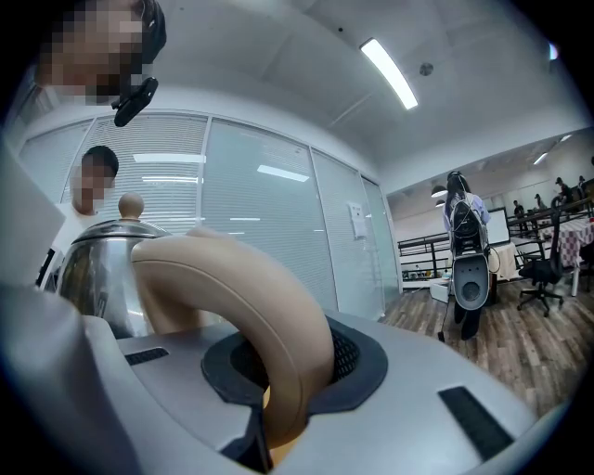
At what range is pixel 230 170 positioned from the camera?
0.911 metres

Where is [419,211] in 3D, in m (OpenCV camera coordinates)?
(4.261, -0.927, 4.003)

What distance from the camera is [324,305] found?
117.8 centimetres

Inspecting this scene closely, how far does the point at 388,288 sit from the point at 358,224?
1.305 metres

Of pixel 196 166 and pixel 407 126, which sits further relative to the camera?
pixel 407 126

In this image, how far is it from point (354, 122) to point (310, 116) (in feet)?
4.155

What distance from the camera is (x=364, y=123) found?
2274 millimetres

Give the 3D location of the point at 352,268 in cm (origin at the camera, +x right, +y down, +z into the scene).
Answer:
(60.8, 34.3, 150.3)

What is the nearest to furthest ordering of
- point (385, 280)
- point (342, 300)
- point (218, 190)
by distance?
point (218, 190) < point (342, 300) < point (385, 280)

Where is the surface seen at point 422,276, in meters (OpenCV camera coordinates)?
(2.887, 0.899, 2.557)

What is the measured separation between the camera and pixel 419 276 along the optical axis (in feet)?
8.547

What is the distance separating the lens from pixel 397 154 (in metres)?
2.362

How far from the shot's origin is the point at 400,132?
219.6 centimetres

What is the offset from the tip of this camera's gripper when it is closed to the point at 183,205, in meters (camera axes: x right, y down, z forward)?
(-0.691, -0.252, 0.594)

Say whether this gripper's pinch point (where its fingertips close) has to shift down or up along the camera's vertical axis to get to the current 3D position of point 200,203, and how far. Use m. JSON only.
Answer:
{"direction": "up", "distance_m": 0.270}

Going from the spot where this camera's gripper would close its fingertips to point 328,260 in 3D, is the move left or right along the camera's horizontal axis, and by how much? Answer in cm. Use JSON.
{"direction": "right", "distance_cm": 29.0}

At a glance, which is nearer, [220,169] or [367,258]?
[220,169]

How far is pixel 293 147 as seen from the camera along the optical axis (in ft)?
4.363

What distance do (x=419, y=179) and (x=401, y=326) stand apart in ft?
8.512

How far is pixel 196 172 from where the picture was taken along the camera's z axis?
0.764 m

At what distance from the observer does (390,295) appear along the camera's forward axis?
6.779ft

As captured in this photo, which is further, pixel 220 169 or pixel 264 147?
pixel 264 147

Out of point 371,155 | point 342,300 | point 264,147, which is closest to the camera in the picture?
point 264,147

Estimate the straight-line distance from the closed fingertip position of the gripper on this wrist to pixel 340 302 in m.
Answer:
1.391

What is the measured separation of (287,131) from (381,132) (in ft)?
8.516

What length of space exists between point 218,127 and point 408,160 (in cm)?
326.8

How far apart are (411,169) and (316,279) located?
2.928 metres
